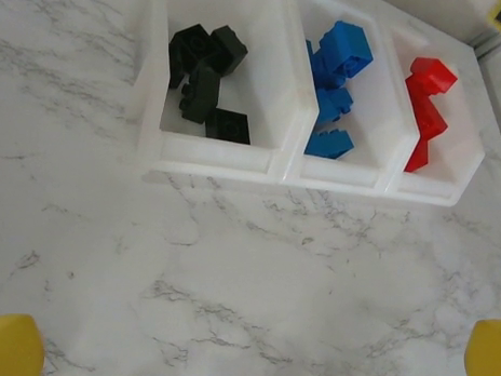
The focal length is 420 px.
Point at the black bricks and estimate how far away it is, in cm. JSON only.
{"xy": [202, 85], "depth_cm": 33.8}
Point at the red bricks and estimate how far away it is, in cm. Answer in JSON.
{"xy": [427, 107], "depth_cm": 44.1}
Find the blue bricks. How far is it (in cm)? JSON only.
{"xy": [337, 80], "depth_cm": 42.4}
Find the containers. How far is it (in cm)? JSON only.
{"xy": [278, 165], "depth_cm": 34.1}
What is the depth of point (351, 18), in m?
0.416
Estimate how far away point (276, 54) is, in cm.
35.2
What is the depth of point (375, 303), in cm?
39.9
